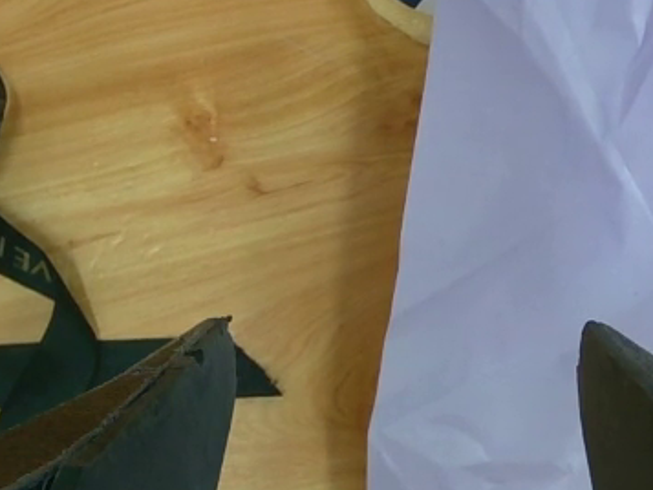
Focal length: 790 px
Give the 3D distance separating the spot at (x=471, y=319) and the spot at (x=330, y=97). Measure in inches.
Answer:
4.5 in
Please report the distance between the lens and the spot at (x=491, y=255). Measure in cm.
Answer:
29.1 cm
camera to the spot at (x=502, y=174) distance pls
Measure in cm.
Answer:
29.0 cm
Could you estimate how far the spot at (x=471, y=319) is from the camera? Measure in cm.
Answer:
29.1 cm
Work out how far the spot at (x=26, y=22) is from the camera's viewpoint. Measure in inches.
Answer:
13.4 in
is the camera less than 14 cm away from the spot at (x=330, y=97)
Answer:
no
